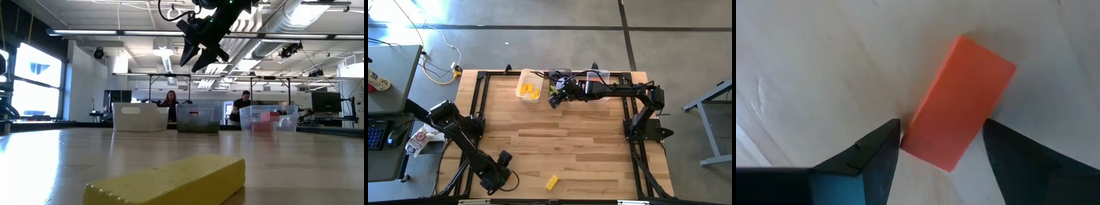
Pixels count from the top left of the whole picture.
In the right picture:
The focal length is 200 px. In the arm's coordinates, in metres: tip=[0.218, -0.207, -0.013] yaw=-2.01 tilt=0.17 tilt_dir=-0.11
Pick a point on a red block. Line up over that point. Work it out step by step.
Red block: pixel (960, 102)
Spot straight below the gripper: (945, 129)
Error right in the picture ≈ 0.006 m
Error up in the picture ≈ 0.017 m
Picture right, in the arm's axes = (cos(yaw), sin(yaw)) = (cos(-2.01), sin(-2.01)) = (-0.425, -0.905)
Picture up, in the arm's axes = (-sin(yaw), cos(yaw)) = (0.905, -0.425)
Move = error right × picture right + error up × picture up = 0.006 × (-0.425, -0.905) + 0.017 × (0.905, -0.425) = (0.013, -0.013) m
Target = tip + move = (0.218, -0.207) + (0.013, -0.013) = (0.231, -0.220) m
Length of the move = √(0.013² + (-0.013)²) = 0.018 m
Lined up already (within 0.02 m)? 0.018 < 0.02, so yes
